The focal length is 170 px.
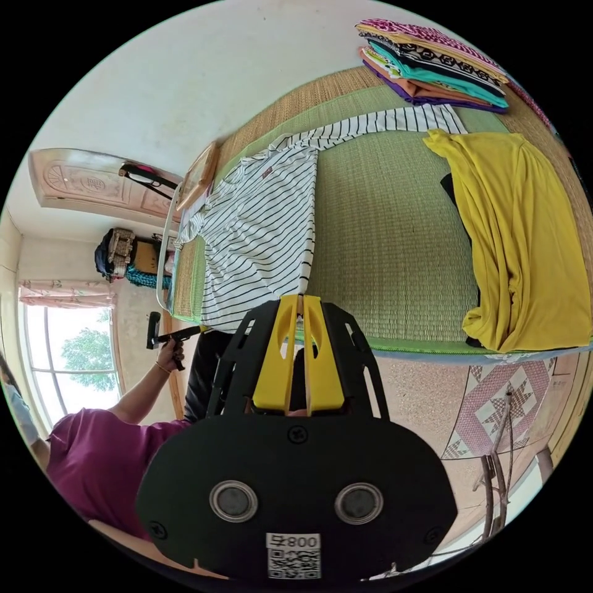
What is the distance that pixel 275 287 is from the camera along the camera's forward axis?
43.7 centimetres

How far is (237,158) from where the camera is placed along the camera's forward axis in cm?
64.8

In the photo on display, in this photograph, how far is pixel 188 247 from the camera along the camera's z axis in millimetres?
883

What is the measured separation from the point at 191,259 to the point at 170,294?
0.420 meters

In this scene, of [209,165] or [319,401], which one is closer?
[319,401]

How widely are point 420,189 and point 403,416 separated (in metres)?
0.997

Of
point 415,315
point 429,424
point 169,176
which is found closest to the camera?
point 415,315

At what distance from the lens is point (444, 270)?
9.05 inches

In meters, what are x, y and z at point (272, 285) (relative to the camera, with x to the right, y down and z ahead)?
(-0.069, -0.045, 0.444)

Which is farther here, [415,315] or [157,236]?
[157,236]

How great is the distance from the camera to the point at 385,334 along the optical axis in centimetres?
29.0

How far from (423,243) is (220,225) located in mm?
722

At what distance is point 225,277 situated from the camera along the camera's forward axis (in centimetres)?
58.5

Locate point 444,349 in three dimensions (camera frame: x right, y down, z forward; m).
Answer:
(0.244, 0.080, 0.221)

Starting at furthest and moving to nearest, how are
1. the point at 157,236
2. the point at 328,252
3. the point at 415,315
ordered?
1. the point at 157,236
2. the point at 328,252
3. the point at 415,315

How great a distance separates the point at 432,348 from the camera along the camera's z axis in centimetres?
23.5

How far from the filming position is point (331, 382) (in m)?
0.067

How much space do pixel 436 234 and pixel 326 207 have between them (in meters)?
0.253

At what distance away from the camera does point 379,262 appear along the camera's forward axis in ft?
1.002

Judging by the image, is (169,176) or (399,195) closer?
(399,195)

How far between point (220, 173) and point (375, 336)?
1047mm

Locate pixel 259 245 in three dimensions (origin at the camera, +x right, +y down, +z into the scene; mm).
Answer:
(-120, -172, 499)

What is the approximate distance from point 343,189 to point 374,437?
447 mm
